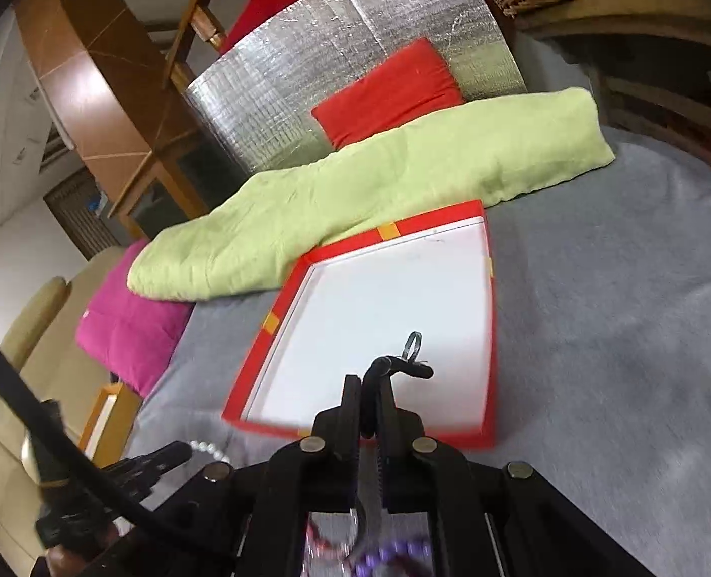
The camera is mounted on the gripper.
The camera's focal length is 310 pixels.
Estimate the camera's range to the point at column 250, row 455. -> 261mm
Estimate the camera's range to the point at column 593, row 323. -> 177mm
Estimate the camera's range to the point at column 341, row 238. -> 414mm
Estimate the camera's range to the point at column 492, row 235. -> 310mm
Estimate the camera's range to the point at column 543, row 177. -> 304mm
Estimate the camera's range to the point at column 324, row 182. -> 442mm
